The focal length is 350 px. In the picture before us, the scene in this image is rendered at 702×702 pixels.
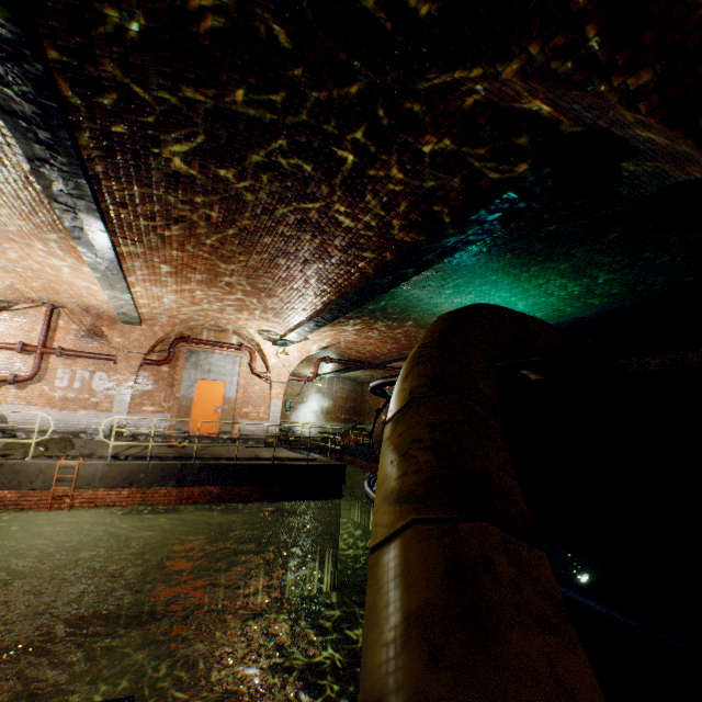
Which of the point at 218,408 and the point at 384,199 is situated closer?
the point at 384,199

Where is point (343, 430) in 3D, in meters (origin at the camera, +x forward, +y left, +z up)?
(26.61, 0.54, -6.03)

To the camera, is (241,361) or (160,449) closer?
(160,449)

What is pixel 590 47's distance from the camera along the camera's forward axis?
2484 millimetres

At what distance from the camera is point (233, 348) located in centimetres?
1408

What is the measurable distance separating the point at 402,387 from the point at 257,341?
1284cm

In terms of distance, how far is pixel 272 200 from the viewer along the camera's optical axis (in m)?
5.27

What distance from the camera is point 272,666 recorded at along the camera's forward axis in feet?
31.2

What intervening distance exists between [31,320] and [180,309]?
513 centimetres

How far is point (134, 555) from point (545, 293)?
12.9 meters

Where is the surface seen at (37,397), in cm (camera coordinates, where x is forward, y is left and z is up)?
(1127, 1006, -150)

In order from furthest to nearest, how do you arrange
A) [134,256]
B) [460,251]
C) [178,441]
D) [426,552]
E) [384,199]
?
[178,441] > [134,256] > [460,251] > [384,199] > [426,552]

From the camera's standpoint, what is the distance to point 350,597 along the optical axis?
1282 centimetres

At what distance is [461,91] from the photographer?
3.24m

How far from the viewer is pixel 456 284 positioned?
791cm

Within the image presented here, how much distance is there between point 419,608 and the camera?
23.5 inches

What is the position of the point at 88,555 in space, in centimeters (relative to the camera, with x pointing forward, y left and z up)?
(953, 713, -555)

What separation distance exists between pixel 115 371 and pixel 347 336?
326 inches

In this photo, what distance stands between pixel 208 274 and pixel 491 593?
8722 mm

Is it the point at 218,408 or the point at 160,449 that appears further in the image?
the point at 218,408

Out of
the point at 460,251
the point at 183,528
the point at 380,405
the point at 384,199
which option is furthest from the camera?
the point at 380,405

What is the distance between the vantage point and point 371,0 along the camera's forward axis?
2.70 meters

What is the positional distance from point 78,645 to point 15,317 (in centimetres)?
973
